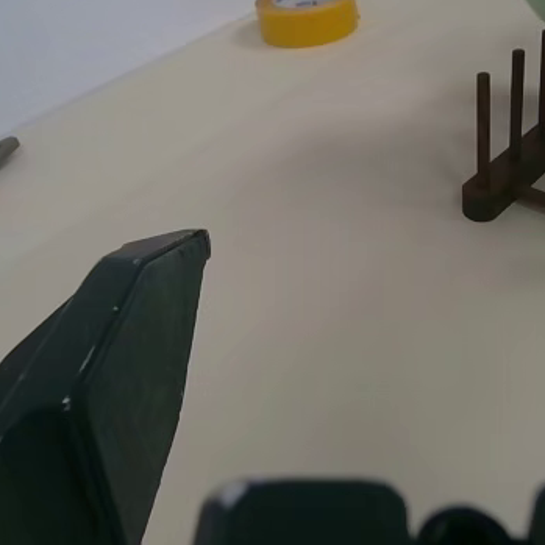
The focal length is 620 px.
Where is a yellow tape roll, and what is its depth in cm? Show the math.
Pixel: (306, 11)
Opposite edges: (258, 21), (356, 7)
Size in the image = √((356 - 258)² + (21 - 7)²) = 99 px
True size ≈ 10.1 cm
Depth = focal length × true size / size in the image = 620 × 10.1 / 99 = 63.3 cm
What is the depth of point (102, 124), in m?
0.535
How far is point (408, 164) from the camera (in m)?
0.425
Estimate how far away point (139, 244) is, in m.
0.089
